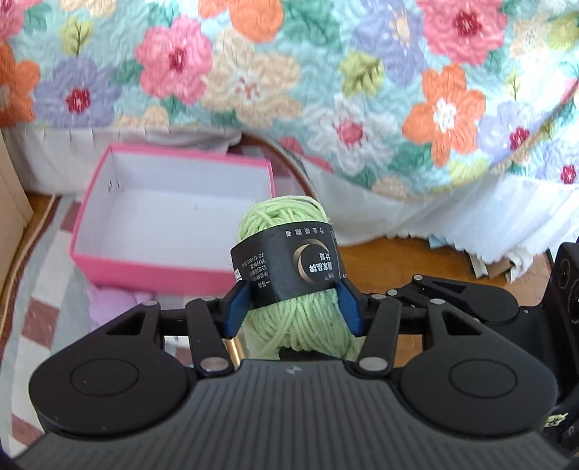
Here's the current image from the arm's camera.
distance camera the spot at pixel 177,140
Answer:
453 mm
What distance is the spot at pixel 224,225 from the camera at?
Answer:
474 mm
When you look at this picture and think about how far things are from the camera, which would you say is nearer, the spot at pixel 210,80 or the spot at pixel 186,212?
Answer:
the spot at pixel 210,80
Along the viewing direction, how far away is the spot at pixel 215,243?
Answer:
446 mm
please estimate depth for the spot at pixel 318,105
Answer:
349 mm
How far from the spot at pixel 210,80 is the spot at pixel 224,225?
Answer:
249 mm
